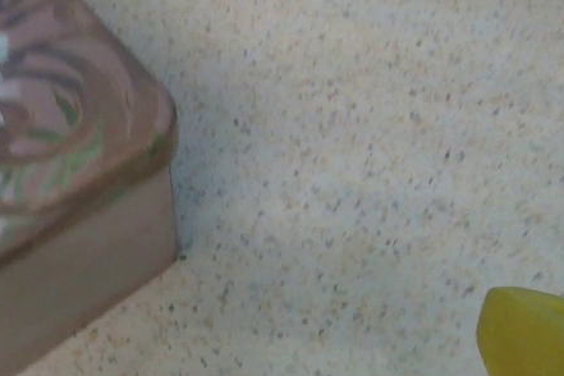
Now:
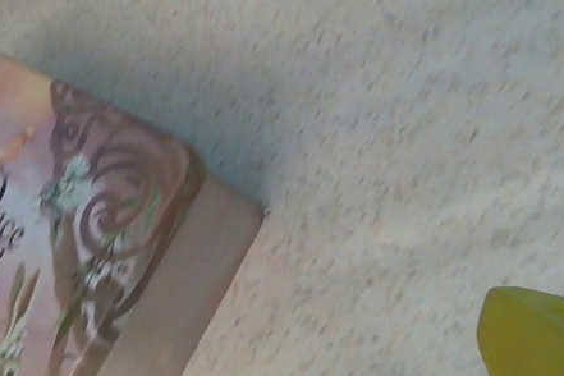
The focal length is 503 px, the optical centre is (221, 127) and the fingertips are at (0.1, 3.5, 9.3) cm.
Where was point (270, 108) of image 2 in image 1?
[242, 137]
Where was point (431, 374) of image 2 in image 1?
out of view
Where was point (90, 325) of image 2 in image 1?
out of view
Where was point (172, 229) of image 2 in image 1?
[85, 208]
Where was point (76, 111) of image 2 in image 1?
out of view
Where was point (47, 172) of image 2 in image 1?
out of view
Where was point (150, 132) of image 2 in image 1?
[125, 60]
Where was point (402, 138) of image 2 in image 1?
[385, 252]
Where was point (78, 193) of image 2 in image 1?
out of view
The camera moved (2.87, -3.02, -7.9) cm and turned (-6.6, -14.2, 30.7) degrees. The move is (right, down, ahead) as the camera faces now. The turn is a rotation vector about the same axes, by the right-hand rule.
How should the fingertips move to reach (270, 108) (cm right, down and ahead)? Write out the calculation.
Same point in image 1: (242, 137)
Lens distortion: small
With the camera's turn undone = (242, 137) rotated by (6.6, 14.2, -30.7) degrees = (352, 34)
Shift in x = 352 - 270 = 82 px
Pixels from centre = 352 - 221 = 131 px
Depth = (focal length * move right - pixels from centre * move ahead) / shift = (503 * 2.87 - 131 * (-7.9)) / 82 = (1443.61 - (-1034.9)) / 82 = 2478.51 / 82 = 30.2 cm
Right of the camera = (x - centre x) * depth / focal length = (270 - 221) * 30.2 / 503 = 2.9 cm
Down from the camera = (y - centre y) * depth / focal length = (108 - 127) * 30.2 / 503 = -1.1 cm
From the fingertips = (right, down, depth) - fingertips = (2.9, -1.1, 30.2) - (0.1, 3.5, 9.3) = (2.8, -4.6, 20.9) cm
If I closed now, would that point be between the fingertips? no
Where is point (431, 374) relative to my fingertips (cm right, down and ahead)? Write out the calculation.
Same point in image 1: out of view, so can't triangulate
Estimated depth ~ 21.0 cm
Right of the camera ~ 8.9 cm
Down from the camera ~ 10.4 cm
From the fingertips = (right, down, depth) - fingertips = (8.9, 10.4, 21.0) - (0.1, 3.5, 9.3) = (8.8, 6.9, 11.7) cm
If I closed now, would that point be between the fingertips? no
